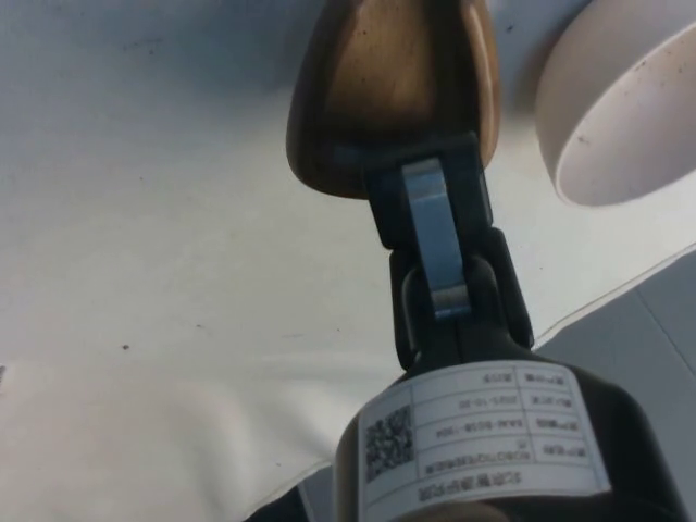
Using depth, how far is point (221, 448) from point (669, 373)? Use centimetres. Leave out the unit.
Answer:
82.9
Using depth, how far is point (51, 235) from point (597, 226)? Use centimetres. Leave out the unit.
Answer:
37.0
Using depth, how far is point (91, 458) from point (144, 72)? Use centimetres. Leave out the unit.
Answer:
35.1
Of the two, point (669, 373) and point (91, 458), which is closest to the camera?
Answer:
point (91, 458)
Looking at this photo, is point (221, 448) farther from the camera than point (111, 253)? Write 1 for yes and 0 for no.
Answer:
1
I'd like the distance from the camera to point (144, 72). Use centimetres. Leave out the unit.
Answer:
24.3
